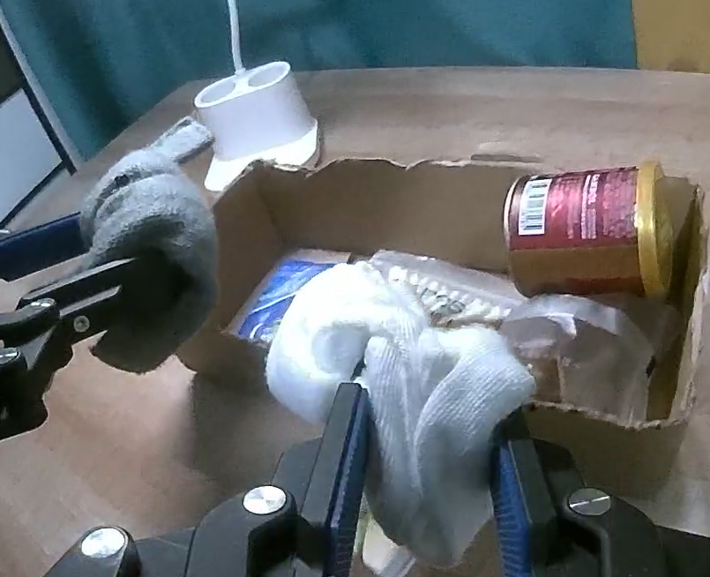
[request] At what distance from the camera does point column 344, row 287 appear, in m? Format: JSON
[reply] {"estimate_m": 0.14}
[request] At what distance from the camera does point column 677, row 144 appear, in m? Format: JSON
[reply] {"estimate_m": 0.32}
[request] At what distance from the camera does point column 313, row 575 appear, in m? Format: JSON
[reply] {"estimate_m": 0.07}
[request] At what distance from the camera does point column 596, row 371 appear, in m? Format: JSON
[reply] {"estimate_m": 0.18}
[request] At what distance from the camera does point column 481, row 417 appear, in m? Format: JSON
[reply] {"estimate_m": 0.10}
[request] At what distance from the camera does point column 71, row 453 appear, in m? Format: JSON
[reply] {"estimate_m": 0.30}
